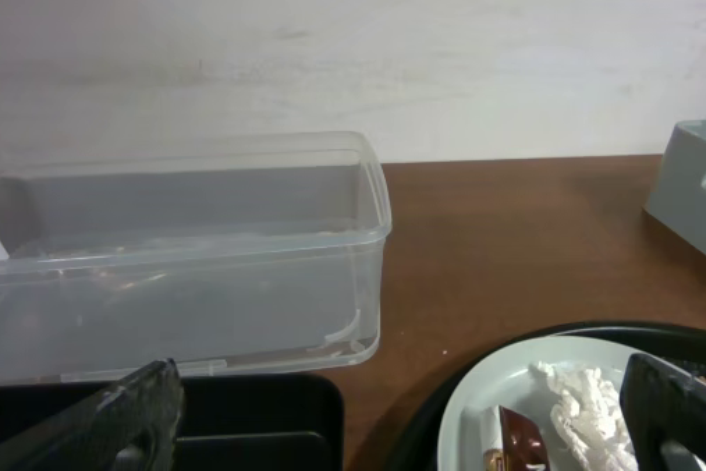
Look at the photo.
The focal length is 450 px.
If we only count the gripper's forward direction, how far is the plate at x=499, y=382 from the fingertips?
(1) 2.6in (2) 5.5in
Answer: 2
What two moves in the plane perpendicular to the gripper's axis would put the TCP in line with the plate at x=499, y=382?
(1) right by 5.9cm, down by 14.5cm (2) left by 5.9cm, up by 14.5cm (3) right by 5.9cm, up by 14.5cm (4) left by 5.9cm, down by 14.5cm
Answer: 1
